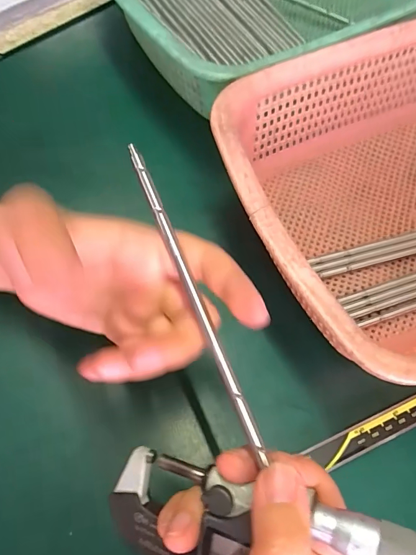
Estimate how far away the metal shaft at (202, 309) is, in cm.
18.3
